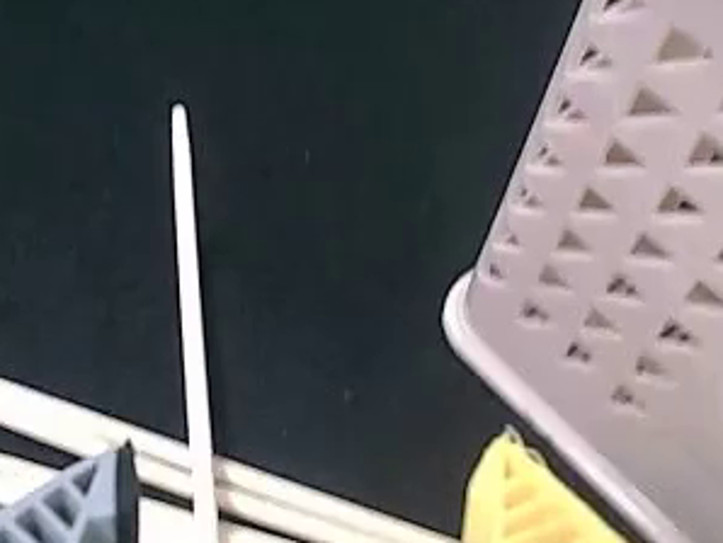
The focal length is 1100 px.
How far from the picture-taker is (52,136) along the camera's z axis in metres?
0.333

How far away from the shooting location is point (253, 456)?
29.0cm

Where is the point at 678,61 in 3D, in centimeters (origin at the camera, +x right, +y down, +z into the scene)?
(5.9, -3.9, 22.1)

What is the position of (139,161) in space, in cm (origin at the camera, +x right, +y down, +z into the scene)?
(-6.8, -3.4, 33.5)

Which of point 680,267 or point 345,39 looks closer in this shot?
point 680,267

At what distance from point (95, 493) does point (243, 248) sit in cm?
21.2

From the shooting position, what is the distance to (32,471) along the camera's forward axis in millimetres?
274

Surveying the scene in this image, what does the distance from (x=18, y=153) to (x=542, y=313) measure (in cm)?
16.1

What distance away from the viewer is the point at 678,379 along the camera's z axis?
0.270 meters

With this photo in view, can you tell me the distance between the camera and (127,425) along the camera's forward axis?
0.943ft

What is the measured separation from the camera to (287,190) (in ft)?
1.111

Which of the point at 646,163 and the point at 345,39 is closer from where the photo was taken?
the point at 646,163

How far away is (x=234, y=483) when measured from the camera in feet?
0.927

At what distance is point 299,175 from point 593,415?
0.365ft

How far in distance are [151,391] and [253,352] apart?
3.1cm

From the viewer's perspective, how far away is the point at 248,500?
281 millimetres

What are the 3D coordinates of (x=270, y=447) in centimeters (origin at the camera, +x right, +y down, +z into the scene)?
(-2.4, 4.7, 29.3)

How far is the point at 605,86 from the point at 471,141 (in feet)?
0.403

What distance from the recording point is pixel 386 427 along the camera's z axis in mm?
303

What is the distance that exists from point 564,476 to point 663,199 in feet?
0.308
